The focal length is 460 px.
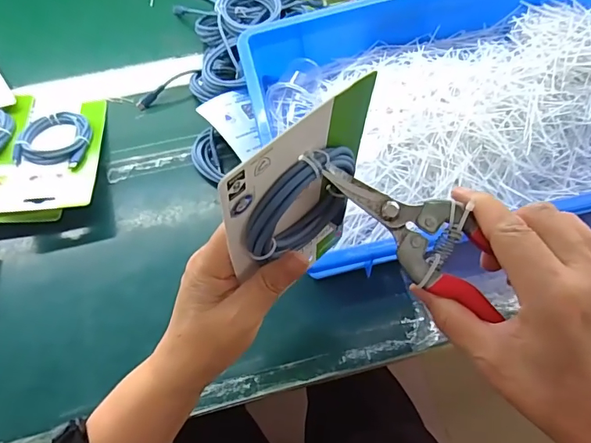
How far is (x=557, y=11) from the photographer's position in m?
0.516

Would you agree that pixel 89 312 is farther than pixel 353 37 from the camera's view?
No

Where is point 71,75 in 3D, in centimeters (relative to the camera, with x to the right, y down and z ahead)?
(-29.5, -19.2, 64.9)

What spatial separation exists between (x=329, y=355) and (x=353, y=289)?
69mm

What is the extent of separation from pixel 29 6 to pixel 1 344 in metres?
0.513

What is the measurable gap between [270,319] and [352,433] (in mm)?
209

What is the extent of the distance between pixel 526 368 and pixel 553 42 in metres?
0.422

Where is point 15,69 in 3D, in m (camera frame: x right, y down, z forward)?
(-0.369, -0.199, 0.652)

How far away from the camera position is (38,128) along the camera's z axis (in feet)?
1.866

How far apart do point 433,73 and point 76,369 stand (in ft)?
1.551

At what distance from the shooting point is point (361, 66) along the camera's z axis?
546 millimetres

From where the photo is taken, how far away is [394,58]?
540 millimetres

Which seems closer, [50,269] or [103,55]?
[50,269]

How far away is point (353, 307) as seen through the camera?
1.463ft

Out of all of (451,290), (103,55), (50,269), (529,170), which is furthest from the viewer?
(103,55)

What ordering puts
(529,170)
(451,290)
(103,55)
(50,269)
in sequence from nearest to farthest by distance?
(451,290), (529,170), (50,269), (103,55)

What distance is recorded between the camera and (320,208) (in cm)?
29.4

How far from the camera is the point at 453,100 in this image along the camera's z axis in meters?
0.471

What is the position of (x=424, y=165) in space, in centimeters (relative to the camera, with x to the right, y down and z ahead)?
(12.9, -5.5, 45.3)

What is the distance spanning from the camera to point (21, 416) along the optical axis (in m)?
0.429

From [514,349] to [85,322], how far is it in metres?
0.403

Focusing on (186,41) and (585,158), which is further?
(186,41)

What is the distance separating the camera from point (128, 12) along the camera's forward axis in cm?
70.8
